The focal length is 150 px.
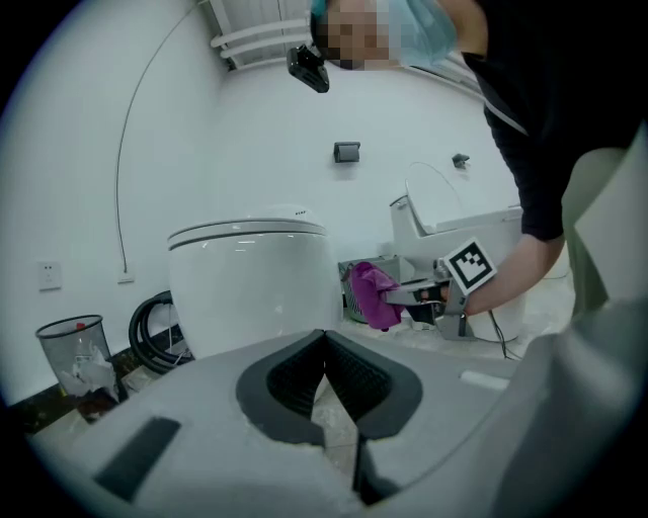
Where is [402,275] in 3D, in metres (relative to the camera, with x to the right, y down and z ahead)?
(0.406, 0.100, 0.735)

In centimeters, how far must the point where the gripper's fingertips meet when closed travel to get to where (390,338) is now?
68.0

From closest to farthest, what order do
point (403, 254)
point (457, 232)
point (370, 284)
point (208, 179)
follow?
point (370, 284) → point (457, 232) → point (403, 254) → point (208, 179)

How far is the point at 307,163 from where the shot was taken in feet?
3.173

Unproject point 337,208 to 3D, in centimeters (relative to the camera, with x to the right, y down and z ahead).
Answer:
(9.1, -31.5, 98.1)

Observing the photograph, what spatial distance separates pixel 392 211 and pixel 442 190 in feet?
1.066

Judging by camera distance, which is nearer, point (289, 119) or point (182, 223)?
point (182, 223)

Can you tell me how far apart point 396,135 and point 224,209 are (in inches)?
57.30

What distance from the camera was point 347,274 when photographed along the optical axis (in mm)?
704

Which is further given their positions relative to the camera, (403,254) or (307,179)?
(307,179)

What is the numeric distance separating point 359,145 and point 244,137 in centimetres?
89.5

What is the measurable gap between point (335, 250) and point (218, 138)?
1361mm

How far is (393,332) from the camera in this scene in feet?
2.183

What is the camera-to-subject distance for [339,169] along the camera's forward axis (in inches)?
38.36

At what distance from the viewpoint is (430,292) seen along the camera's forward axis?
227mm

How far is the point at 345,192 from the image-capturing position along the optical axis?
0.980 meters

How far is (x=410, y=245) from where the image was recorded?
2.211 ft

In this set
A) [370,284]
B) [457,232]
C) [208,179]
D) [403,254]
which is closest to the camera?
[370,284]

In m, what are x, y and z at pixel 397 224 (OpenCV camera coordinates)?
(0.386, -0.170, 0.748)

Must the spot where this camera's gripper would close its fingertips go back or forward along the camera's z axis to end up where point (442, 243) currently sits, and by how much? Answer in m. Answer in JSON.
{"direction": "forward", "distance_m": 0.403}

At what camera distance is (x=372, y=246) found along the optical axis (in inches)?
38.97

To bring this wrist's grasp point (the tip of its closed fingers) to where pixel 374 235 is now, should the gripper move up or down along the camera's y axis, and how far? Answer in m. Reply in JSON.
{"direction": "up", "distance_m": 0.196}

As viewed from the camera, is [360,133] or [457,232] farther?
[360,133]

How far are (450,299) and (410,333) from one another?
1.882ft

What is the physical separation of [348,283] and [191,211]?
1.124 metres

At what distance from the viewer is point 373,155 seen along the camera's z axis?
97.6 cm

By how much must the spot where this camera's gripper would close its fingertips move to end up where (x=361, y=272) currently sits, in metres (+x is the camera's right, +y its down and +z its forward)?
(0.068, -0.021, 0.187)
